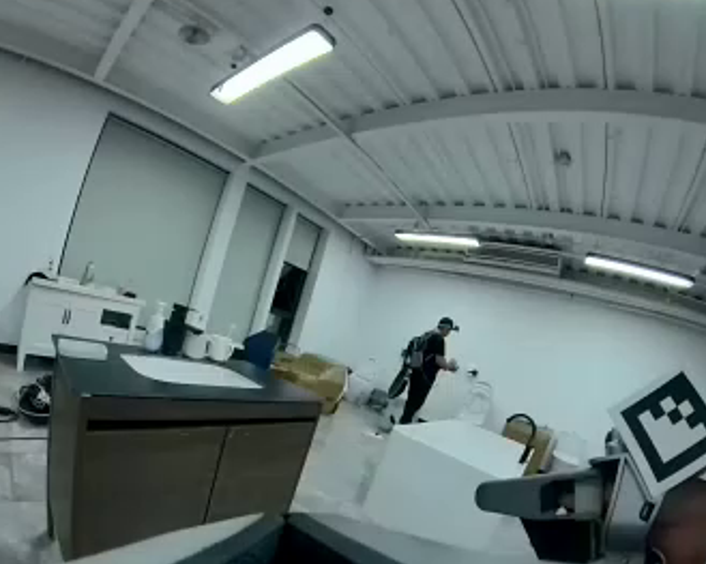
Q1. Could you estimate how far the cabinet at (177, 466) is from the camera?
a. 0.6 metres
b. 1.3 metres
A1. a. 0.6 metres

Q2. Depth-wise, the point at (183, 196) or the point at (421, 189): which comes first?
a. the point at (183, 196)
b. the point at (421, 189)
A2. a. the point at (183, 196)

Q3. the depth at the point at (357, 108)?
a. 2.9 metres
b. 1.7 metres
A3. a. 2.9 metres

Q4. From this vantage point, how far off is the point at (86, 204)?
a. 0.6 metres
b. 5.3 metres
c. 2.6 metres
d. 1.3 metres
A4. c. 2.6 metres

Q5. Compare the depth of the point at (400, 350) and the point at (425, 213). Which is farther?
a. the point at (425, 213)
b. the point at (400, 350)
A5. b. the point at (400, 350)

Q6. how far away is the point at (93, 539) from the camera in this shot
a. 0.4 metres
b. 0.3 metres
A6. a. 0.4 metres

